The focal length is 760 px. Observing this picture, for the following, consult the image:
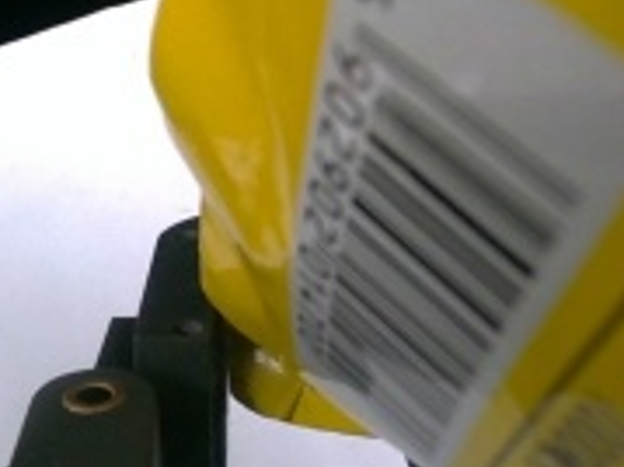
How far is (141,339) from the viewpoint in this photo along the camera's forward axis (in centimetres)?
8.4

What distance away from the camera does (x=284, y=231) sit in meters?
0.068

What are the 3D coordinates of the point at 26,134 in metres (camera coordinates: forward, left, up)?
(0.351, 0.137, 0.047)

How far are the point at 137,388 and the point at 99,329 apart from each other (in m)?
0.199

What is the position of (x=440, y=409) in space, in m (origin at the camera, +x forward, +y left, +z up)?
(0.064, -0.010, -0.015)

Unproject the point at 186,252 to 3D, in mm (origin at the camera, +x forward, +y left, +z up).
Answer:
(108, 18, -3)

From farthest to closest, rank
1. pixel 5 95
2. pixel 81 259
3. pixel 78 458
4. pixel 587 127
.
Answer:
pixel 5 95
pixel 81 259
pixel 78 458
pixel 587 127

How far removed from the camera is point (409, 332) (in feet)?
0.202

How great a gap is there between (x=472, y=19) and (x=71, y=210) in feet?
0.942

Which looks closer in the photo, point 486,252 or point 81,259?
point 486,252

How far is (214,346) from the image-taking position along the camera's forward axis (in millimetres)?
87

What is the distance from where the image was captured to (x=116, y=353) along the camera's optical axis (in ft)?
0.291

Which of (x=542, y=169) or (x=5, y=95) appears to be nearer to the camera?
(x=542, y=169)

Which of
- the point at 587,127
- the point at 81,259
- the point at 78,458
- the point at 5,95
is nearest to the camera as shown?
the point at 587,127

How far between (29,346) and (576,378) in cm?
24.5

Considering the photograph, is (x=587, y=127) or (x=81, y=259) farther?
(x=81, y=259)

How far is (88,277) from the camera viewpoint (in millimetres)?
283

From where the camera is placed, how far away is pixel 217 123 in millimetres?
71

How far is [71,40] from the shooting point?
40.7cm

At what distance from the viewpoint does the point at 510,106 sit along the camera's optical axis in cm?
4.6
